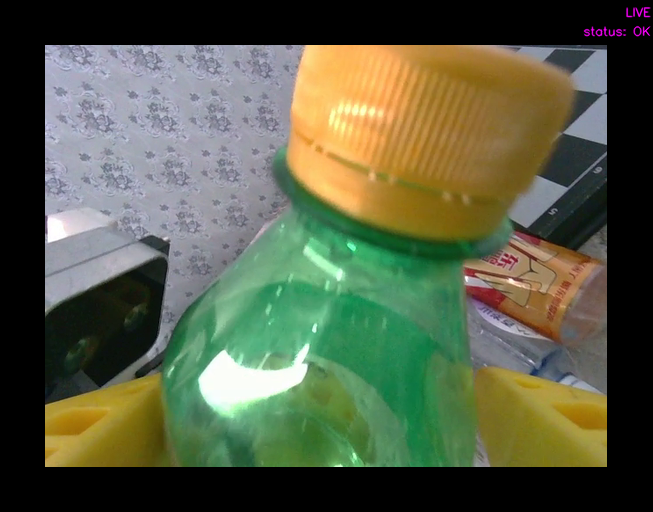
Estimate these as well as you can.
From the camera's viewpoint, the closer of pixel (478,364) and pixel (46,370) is pixel (46,370).
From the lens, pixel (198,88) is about 21.1 inches away.
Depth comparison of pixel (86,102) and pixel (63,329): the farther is pixel (86,102).
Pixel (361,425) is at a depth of 2.7 inches.
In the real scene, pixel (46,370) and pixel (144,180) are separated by 20.6 inches, point to point.
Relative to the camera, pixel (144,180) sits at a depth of 21.4 inches.
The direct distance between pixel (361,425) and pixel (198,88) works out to 23.3 inches.
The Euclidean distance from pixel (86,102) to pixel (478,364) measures 22.7 inches.
